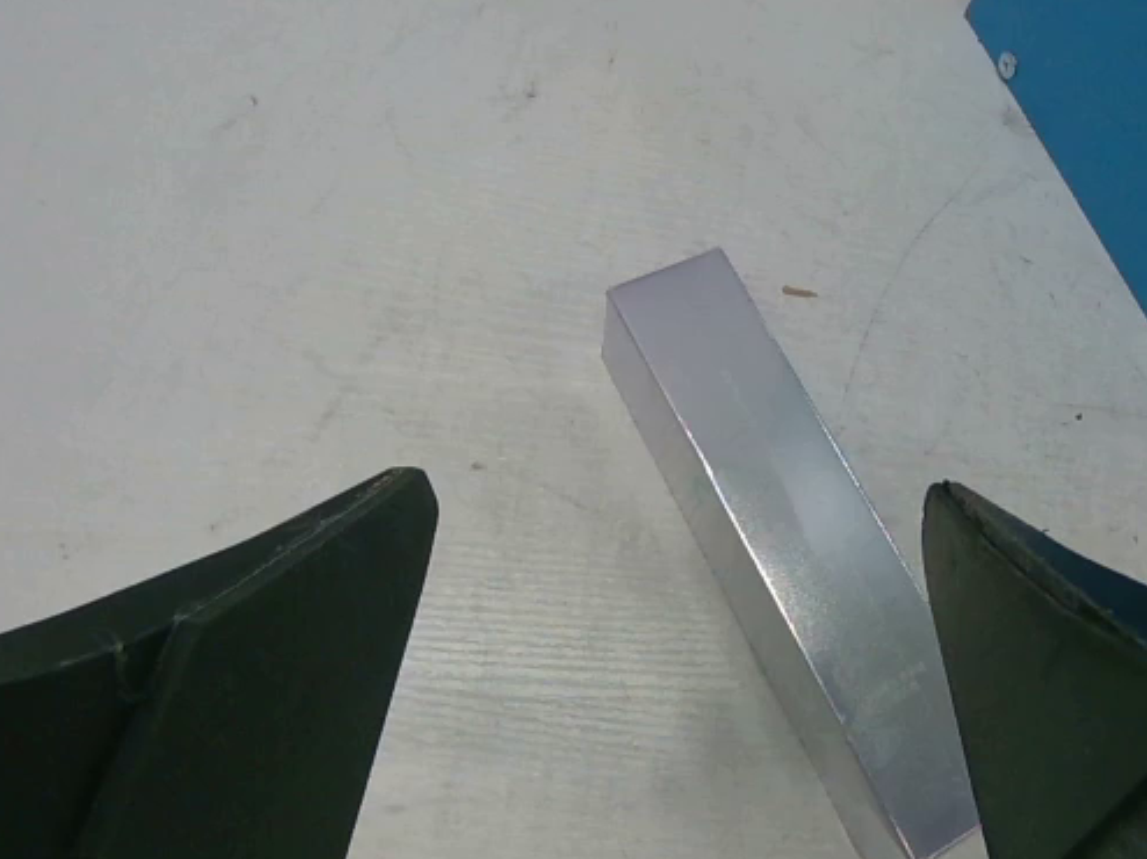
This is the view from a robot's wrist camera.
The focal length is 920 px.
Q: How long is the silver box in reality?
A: About 16.5 cm
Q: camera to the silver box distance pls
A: About 23.0 cm
